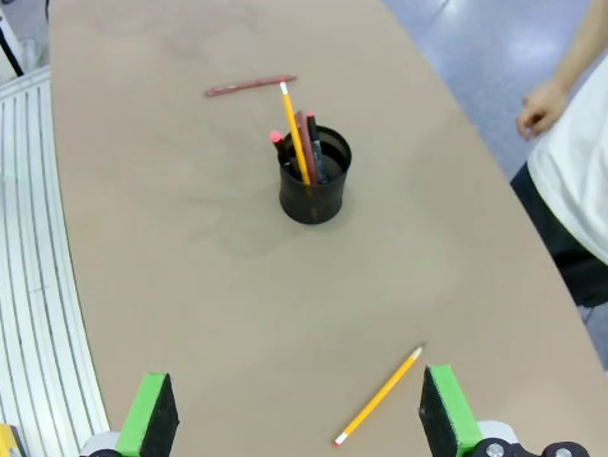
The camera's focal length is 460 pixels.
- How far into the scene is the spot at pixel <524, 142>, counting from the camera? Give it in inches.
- About 73.1 in
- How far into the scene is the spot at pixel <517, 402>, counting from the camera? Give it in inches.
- About 19.6 in
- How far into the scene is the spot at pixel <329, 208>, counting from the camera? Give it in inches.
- About 22.0 in
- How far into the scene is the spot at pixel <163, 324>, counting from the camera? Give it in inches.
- About 20.8 in
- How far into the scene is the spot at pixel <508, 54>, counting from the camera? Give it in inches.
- About 82.3 in
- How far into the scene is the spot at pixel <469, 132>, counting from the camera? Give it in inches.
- About 26.1 in
